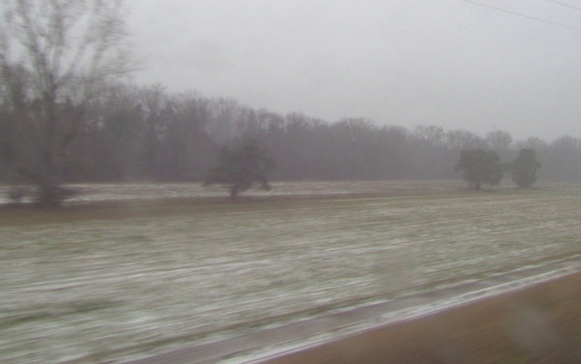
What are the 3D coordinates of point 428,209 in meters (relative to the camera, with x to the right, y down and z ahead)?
(16.20, 3.08, 68.72)

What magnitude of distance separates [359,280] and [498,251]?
13.5 meters

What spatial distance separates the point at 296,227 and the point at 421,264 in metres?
16.8

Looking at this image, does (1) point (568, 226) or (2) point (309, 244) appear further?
(1) point (568, 226)

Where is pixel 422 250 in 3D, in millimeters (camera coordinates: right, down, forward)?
(7737, 3890, 34240)

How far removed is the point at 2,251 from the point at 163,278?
11.5 meters

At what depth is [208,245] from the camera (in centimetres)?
3324

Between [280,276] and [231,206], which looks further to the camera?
[231,206]

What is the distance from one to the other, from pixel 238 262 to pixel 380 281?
725 cm

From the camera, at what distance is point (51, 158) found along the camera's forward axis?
53966 mm

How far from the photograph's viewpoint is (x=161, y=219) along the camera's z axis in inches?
1882

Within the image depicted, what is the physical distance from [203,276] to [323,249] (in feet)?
35.7

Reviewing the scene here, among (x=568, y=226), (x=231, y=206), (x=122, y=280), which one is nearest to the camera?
(x=122, y=280)

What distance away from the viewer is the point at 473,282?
24.0 metres

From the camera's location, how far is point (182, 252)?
99.8 ft

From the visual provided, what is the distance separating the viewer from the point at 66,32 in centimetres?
179

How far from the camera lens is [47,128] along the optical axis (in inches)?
2090

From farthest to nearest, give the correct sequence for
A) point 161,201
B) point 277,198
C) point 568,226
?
point 277,198
point 161,201
point 568,226

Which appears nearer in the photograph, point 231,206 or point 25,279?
point 25,279

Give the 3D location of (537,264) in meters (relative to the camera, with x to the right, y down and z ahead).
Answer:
(11.98, 3.88, 28.82)

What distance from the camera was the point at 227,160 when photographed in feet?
239

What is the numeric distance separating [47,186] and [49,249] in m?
26.4

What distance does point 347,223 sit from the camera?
1914 inches
